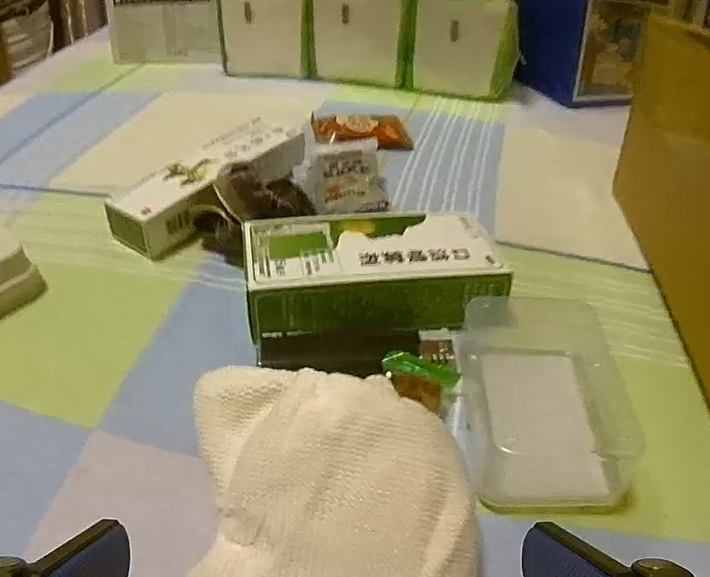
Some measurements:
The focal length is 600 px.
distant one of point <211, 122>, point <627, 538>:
point <211, 122>
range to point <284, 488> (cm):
15.6
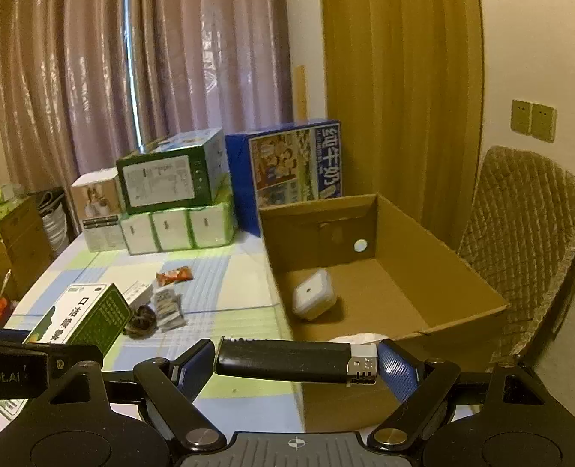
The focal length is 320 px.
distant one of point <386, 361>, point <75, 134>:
point <75, 134>
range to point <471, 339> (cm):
25.4
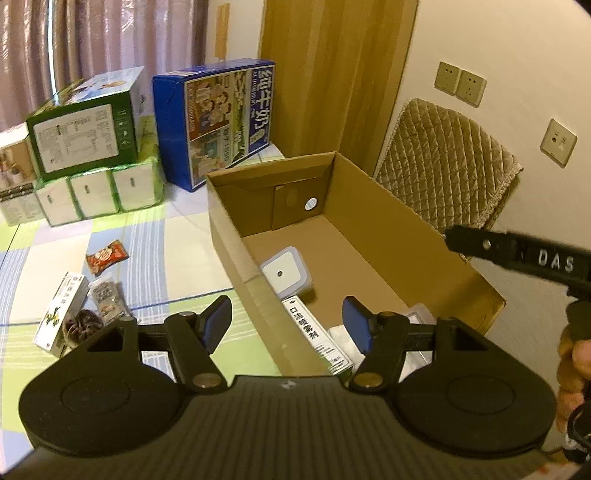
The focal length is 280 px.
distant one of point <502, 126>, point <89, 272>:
point <502, 126>
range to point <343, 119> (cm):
80.2
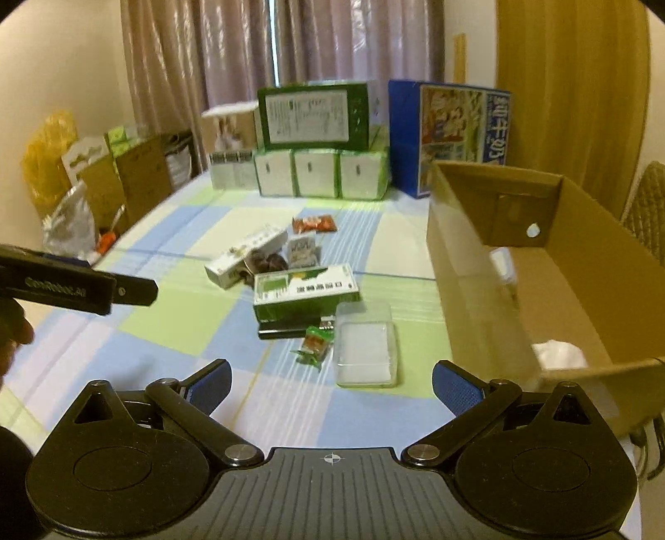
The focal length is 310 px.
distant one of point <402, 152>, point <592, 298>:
point <402, 152>
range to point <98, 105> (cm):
132.7
